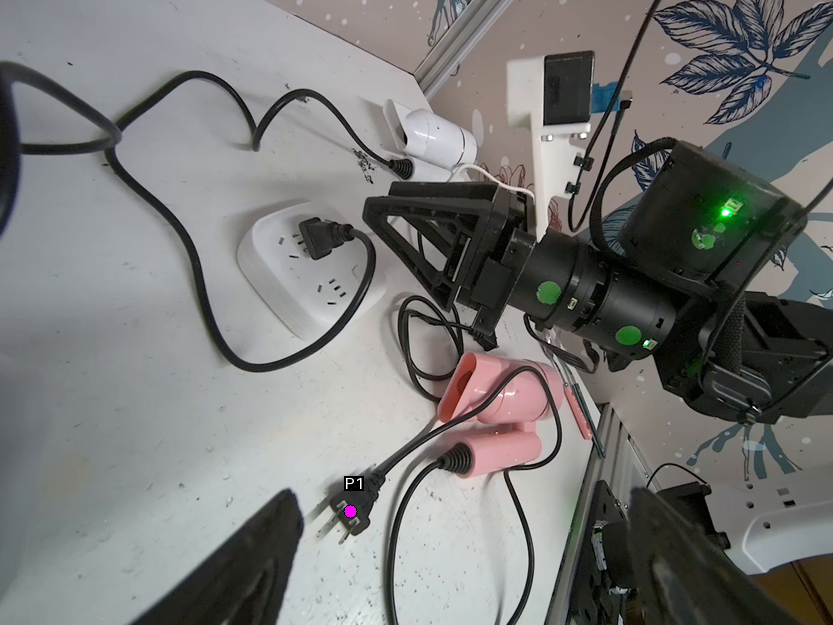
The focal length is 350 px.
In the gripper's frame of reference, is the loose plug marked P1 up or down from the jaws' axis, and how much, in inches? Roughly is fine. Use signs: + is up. -5
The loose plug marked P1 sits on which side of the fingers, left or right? left
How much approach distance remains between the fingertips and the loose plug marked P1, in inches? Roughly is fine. 3
